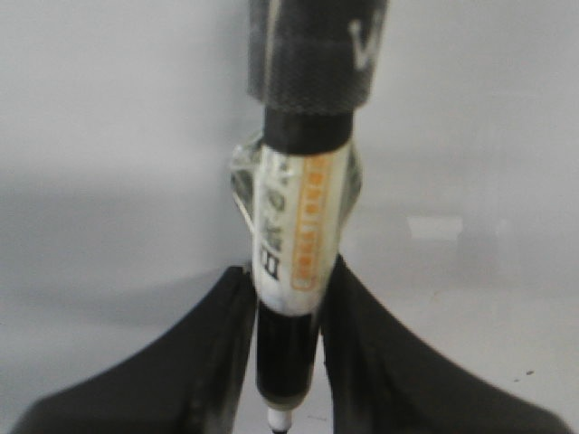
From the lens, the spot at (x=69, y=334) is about 142 mm away.
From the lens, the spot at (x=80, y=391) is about 60 mm away.
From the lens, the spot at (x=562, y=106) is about 103 mm away.
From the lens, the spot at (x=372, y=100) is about 102 mm away.
